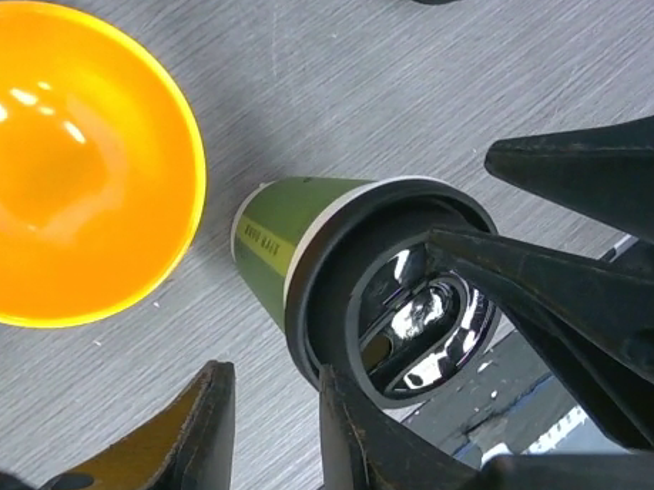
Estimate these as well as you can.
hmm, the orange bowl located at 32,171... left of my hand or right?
Left!

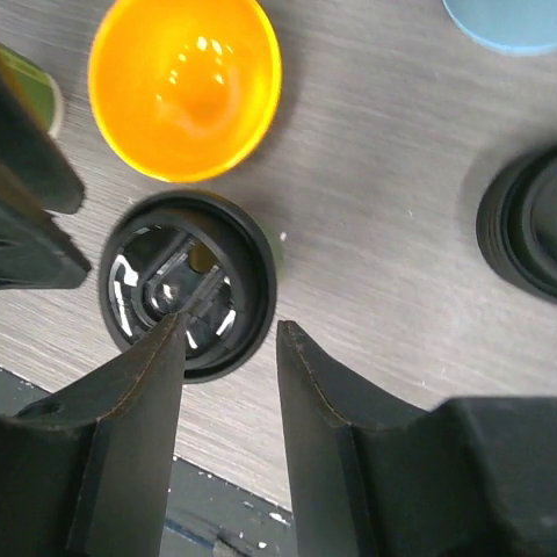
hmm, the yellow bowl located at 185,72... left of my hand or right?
Left!

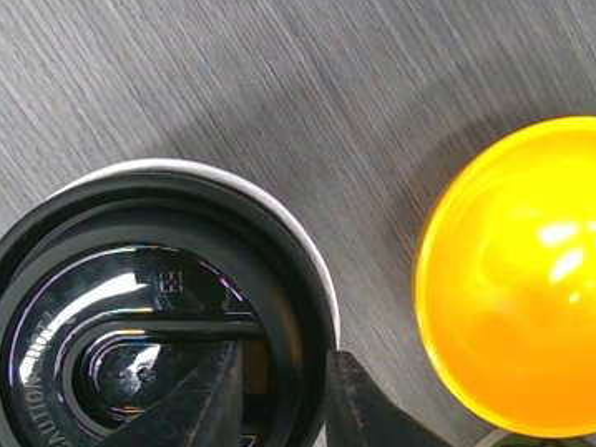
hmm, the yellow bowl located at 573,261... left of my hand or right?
Right!

